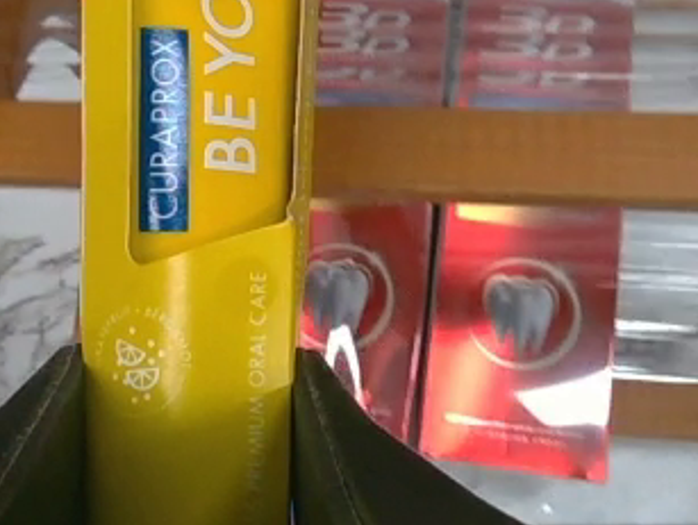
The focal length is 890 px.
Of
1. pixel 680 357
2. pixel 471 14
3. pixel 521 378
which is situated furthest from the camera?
pixel 680 357

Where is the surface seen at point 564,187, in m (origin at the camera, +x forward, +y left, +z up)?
(0.194, -0.045, 0.016)

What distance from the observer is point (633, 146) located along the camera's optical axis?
0.639ft

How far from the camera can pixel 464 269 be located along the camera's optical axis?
0.288 meters

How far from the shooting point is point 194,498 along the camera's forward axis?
12.7 centimetres

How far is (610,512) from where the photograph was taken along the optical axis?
0.331 metres

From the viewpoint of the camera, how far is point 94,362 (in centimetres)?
12.8

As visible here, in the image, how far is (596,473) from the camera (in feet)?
0.896

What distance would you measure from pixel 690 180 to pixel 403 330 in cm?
11.3

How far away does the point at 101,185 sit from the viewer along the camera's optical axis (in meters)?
0.127

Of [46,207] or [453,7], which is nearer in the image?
[453,7]

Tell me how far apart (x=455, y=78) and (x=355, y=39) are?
0.036 meters

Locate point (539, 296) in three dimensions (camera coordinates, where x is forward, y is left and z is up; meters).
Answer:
(0.285, -0.058, -0.010)

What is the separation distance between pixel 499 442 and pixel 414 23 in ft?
0.460

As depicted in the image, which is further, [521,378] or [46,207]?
[46,207]

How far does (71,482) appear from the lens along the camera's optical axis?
0.358ft

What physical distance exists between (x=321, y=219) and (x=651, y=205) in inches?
4.79

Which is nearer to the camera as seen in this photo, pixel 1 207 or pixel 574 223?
pixel 574 223

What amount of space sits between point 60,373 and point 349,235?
177 millimetres

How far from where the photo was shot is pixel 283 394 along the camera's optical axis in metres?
0.129

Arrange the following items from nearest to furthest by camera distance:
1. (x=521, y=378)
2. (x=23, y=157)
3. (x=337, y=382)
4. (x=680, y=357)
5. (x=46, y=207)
(x=337, y=382) → (x=23, y=157) → (x=521, y=378) → (x=680, y=357) → (x=46, y=207)

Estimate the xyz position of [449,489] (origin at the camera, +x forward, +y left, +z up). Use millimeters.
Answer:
(88, -9, -22)

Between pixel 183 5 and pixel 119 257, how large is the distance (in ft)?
0.126
